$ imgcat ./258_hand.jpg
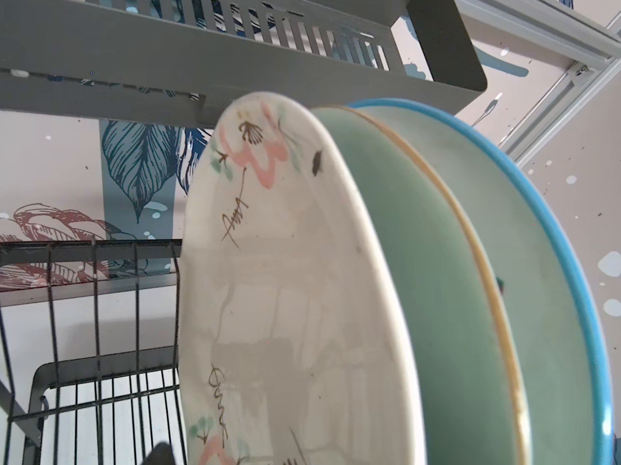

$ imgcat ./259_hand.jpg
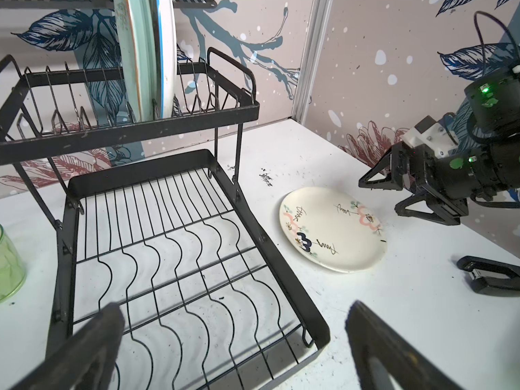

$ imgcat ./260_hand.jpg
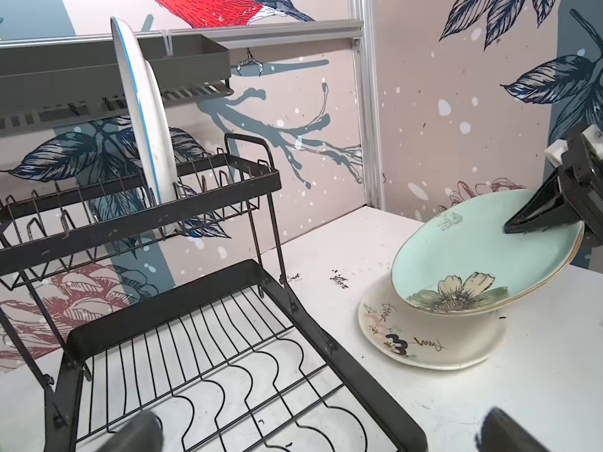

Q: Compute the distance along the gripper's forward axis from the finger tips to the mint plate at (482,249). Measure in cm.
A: 27.5
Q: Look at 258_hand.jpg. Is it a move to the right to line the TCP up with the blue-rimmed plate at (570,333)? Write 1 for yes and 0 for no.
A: 1
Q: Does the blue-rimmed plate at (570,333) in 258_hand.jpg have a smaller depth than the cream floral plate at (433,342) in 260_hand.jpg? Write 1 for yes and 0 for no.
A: 1
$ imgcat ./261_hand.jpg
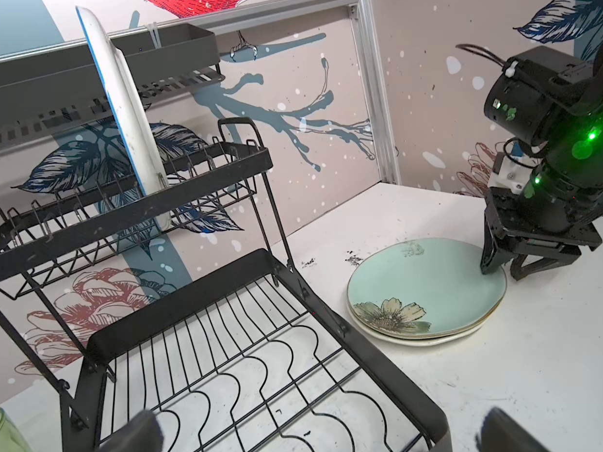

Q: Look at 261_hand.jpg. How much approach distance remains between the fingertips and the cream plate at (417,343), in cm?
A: 21.6
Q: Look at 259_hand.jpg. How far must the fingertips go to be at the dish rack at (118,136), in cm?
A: 19.0
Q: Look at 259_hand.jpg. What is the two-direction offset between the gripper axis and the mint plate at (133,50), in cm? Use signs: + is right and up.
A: [-8.2, 9.1]
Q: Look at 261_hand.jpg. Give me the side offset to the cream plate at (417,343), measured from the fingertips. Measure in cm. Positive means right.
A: 11.7
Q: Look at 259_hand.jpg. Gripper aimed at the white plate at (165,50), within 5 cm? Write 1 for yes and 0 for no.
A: 0
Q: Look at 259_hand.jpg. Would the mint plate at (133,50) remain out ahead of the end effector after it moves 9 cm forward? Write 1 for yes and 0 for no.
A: 1
